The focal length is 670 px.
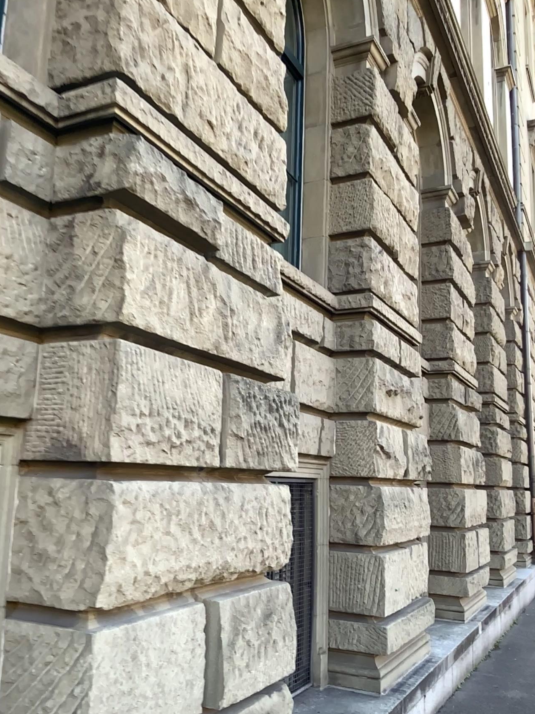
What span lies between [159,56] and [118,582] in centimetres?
219

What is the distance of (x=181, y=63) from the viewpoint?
10.2ft

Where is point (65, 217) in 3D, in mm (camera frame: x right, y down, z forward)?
(-781, -539, 2593)

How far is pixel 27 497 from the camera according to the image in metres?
2.42

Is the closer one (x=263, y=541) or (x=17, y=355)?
(x=17, y=355)

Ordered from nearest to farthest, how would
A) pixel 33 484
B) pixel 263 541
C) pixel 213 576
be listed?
pixel 33 484 < pixel 213 576 < pixel 263 541

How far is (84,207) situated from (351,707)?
3729 mm

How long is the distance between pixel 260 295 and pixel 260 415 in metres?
0.69

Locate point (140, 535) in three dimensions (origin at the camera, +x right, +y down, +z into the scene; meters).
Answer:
(-0.46, 0.65, 2.43)

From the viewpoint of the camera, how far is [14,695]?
2303mm

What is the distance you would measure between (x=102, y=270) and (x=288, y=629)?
6.87 feet

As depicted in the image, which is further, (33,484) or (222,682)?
(222,682)

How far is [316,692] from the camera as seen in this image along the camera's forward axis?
15.5 ft

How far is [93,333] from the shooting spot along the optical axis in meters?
2.56

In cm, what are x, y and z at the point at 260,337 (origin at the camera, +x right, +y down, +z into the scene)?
(-4, -11, 361)

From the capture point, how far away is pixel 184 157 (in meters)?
3.04

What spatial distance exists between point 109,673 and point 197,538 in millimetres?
649

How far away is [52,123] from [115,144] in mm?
318

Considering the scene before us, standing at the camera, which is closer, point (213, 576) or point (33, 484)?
point (33, 484)

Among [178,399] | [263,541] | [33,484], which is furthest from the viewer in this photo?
[263,541]

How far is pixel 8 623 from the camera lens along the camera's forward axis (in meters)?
2.35

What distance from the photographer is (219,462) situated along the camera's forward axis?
3.02m

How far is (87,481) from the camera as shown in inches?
93.5
